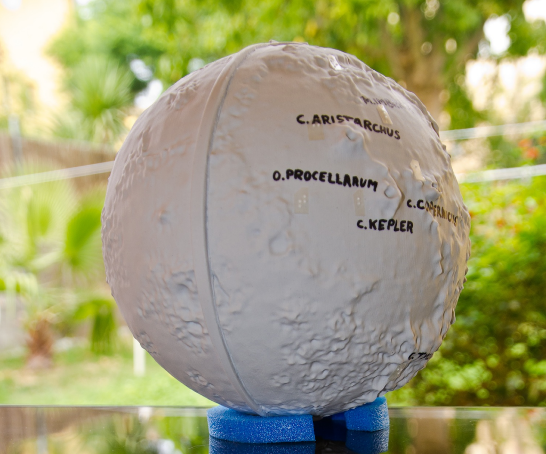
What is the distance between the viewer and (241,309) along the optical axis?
891mm

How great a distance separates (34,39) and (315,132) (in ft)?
35.1

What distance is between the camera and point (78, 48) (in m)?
10.3

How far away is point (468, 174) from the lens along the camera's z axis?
3287 mm

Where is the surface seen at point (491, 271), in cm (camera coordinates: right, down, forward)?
(112, 23, 276)

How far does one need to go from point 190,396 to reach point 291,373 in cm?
357

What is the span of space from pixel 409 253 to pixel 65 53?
36.1 ft

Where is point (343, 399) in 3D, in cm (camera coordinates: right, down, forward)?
(13, 33, 103)

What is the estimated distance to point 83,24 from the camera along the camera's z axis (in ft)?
34.5

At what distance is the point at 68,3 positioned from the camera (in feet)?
35.0

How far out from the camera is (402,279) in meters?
0.93

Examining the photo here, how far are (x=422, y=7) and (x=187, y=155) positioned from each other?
344cm

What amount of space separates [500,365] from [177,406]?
194cm

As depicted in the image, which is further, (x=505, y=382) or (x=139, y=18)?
(x=139, y=18)

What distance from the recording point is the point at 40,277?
16.6 feet

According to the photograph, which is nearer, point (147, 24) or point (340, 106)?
point (340, 106)

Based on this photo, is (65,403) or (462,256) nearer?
(462,256)

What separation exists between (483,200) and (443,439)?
2235 mm

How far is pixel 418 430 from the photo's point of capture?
3.96 feet

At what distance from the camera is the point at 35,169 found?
4.83 m

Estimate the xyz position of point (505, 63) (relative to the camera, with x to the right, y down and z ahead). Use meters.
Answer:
(2.63, -1.86, 6.12)

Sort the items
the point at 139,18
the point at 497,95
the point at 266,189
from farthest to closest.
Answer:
the point at 497,95
the point at 139,18
the point at 266,189

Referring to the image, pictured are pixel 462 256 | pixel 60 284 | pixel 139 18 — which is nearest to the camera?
pixel 462 256
